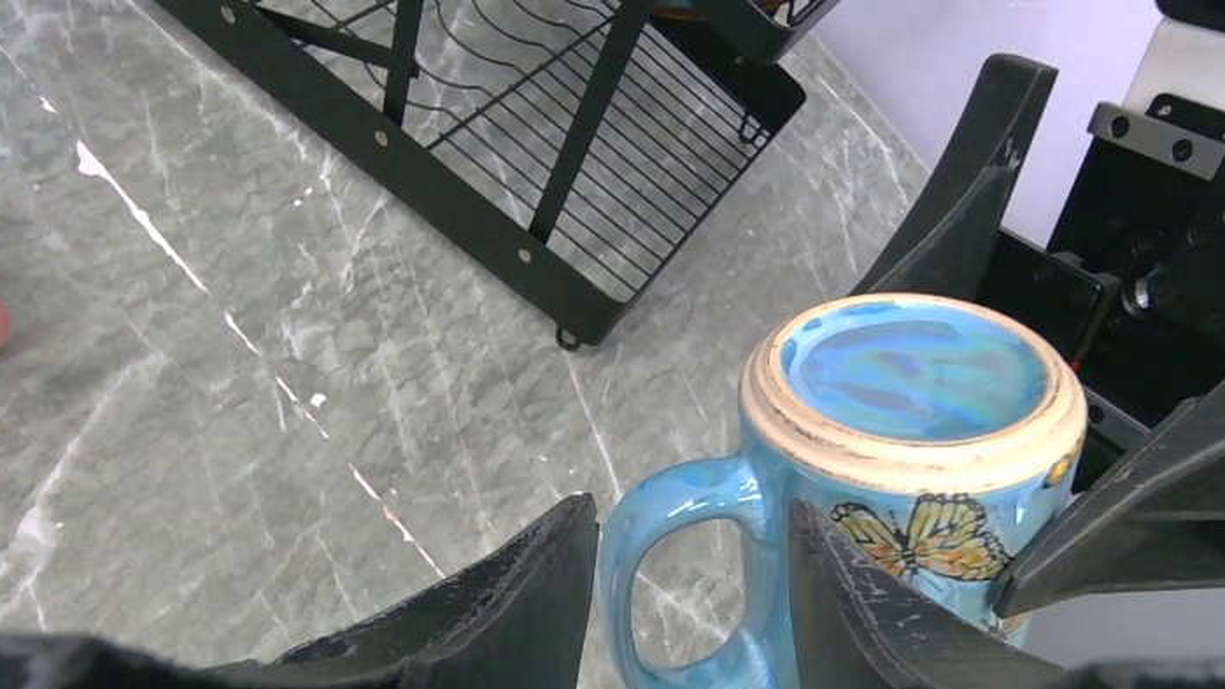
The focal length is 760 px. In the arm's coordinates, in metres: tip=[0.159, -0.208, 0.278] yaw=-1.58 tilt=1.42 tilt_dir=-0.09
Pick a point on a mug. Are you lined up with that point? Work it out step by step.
Mug: pixel (912, 402)
Going straight down, the gripper lands at: (613, 573)
Offset right in the image ≈ 0.050 m
Offset up in the image ≈ 0.033 m
Image right, in the arm's axes = (cos(yaw), sin(yaw)) = (cos(-1.58), sin(-1.58)) = (-0.009, -1.000)
Image up, in the arm's axes = (-sin(yaw), cos(yaw)) = (1.000, -0.009)
Move = offset right * image right + offset up * image up = 0.050 * (-0.009, -1.000) + 0.033 * (1.000, -0.009) = (0.033, -0.050) m
New position = tip + move = (0.159, -0.208) + (0.033, -0.050) = (0.192, -0.258) m
Distance to move = sqrt(0.033^2 + (-0.050)^2) = 0.060 m
Lined up (within 0.02 m)? 0.060 >= 0.02, so no
